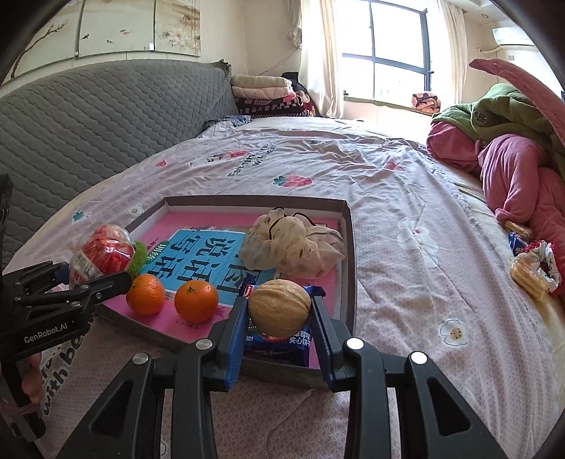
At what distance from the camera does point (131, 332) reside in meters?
0.151

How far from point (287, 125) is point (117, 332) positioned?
1.226 metres

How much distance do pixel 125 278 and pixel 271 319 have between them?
0.433 ft

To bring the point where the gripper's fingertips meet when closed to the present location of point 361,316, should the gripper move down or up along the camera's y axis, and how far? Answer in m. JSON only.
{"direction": "down", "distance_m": 0.023}

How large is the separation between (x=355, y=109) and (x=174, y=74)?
217.0 centimetres

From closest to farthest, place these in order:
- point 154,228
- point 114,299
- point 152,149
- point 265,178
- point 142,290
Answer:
point 142,290 < point 114,299 < point 154,228 < point 265,178 < point 152,149

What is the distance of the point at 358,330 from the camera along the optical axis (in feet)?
0.532

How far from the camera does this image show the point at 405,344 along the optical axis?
0.475ft

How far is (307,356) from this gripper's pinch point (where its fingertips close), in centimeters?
3.6

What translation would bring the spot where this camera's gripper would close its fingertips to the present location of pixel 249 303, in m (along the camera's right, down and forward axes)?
(-0.018, -0.006, -0.016)

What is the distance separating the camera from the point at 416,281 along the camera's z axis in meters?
0.194

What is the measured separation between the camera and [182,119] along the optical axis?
39.55 inches

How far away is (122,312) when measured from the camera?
175 mm

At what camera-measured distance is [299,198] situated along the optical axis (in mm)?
294

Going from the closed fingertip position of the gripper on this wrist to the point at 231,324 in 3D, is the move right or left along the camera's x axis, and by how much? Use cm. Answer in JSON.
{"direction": "left", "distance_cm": 2.2}

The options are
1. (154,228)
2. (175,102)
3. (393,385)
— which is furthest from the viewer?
(175,102)

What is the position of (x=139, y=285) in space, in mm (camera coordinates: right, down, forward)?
(-126, 34, 162)

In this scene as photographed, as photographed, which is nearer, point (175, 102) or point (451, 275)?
point (451, 275)

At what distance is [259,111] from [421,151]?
148.1cm

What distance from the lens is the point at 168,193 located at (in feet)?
1.326

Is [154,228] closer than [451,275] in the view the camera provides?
No

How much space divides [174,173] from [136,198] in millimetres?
139

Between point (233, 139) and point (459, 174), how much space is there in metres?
0.838

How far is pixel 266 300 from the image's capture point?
0.109m

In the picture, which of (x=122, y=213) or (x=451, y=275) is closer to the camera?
(x=451, y=275)

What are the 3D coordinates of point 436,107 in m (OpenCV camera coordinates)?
(1.986, -1.778, 1.789)

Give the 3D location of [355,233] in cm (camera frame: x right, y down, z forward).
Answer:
(9.7, -1.7, 27.1)
